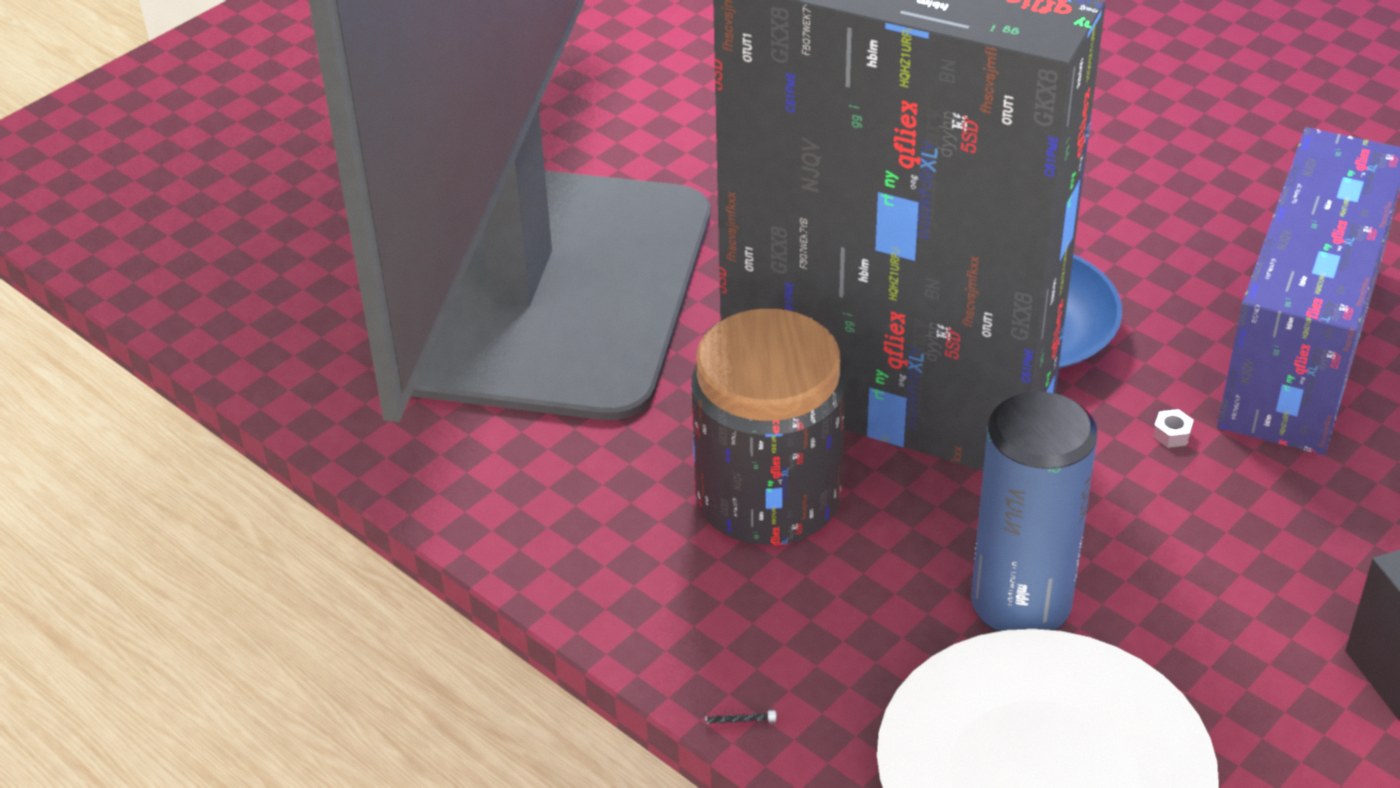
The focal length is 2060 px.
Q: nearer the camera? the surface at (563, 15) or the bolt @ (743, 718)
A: bolt @ (743, 718)
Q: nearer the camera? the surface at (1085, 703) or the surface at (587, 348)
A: surface at (1085, 703)
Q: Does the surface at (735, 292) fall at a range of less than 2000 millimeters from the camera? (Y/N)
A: Y
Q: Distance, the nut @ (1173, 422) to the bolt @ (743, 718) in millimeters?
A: 327
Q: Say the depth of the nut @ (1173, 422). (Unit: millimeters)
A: 1187
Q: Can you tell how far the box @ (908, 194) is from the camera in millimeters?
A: 1061
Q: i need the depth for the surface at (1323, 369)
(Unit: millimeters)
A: 1131
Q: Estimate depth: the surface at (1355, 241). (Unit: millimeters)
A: 1160
